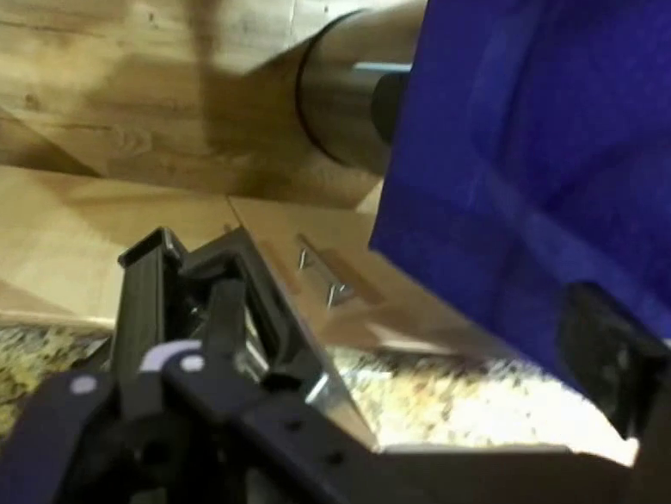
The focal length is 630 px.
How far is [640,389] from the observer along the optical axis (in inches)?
5.34

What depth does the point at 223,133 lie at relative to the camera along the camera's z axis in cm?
114.2

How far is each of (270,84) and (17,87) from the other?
0.432 m

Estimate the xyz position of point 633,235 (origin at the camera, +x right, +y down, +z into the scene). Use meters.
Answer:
(0.155, -0.009, 0.342)

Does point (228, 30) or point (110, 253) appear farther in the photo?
point (228, 30)

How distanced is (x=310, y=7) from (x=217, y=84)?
0.215 m

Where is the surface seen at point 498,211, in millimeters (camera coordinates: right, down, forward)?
(115, -29, 458)

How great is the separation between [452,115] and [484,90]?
0.047 meters

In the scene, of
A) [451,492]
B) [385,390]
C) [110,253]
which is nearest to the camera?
[451,492]

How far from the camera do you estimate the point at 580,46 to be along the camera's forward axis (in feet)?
1.279

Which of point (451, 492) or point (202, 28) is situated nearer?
point (451, 492)

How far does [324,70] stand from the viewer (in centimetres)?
100.7

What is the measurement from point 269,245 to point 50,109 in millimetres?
554

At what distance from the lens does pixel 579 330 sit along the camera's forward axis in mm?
162

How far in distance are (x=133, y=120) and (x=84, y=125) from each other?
0.275 ft

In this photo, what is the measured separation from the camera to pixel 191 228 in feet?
2.558

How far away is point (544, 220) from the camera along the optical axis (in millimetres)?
411

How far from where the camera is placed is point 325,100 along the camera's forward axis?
38.30 inches

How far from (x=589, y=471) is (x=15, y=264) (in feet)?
1.775

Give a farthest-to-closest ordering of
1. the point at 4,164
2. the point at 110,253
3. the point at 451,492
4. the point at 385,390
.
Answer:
the point at 4,164
the point at 110,253
the point at 385,390
the point at 451,492

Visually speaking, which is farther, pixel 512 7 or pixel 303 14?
pixel 303 14

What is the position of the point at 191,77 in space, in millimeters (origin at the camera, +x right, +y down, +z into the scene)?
(-255, -309, 1099)

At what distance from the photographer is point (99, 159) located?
1090 millimetres
